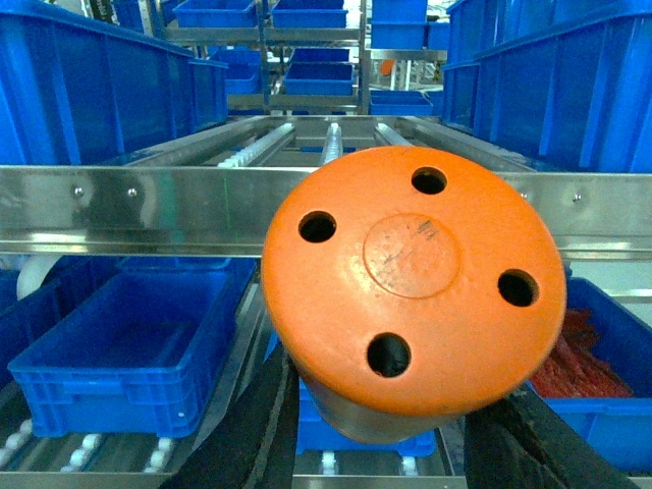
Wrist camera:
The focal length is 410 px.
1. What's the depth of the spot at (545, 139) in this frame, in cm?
That's 51.9 cm.
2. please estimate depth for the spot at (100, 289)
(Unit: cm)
Somewhere near 101.3 cm.
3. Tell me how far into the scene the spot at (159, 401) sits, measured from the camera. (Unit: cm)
The camera is 73.3 cm from the spot at (159, 401).
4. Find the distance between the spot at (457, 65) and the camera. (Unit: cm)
I'd estimate 106.5 cm.
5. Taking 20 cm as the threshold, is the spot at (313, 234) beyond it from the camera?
No.
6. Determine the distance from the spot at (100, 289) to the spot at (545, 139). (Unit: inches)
Roughly 39.8 in.
